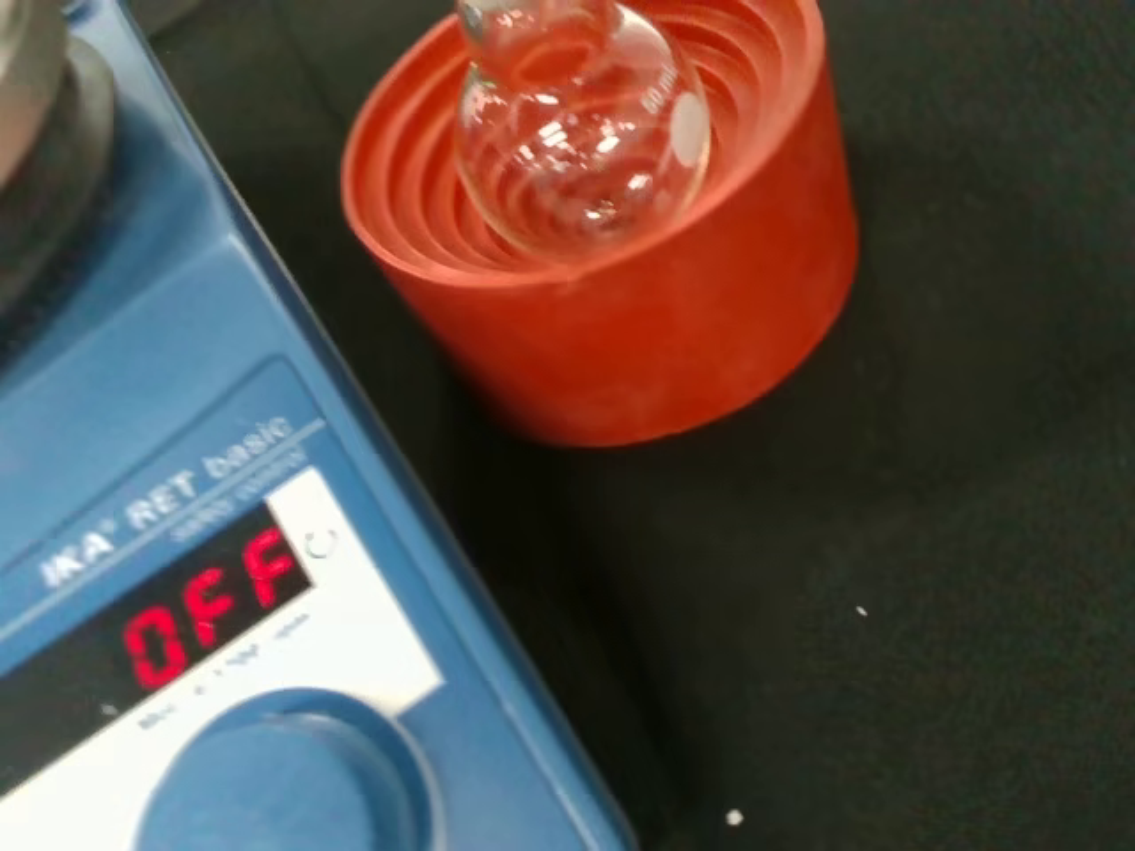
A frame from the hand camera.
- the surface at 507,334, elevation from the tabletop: 4 cm
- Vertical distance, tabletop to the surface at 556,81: 6 cm
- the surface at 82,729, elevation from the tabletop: 5 cm
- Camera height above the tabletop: 17 cm
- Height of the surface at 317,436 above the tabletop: 5 cm
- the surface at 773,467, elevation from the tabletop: 0 cm
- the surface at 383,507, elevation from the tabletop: 5 cm
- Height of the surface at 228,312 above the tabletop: 6 cm
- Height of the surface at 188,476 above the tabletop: 5 cm
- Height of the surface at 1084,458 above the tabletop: 0 cm
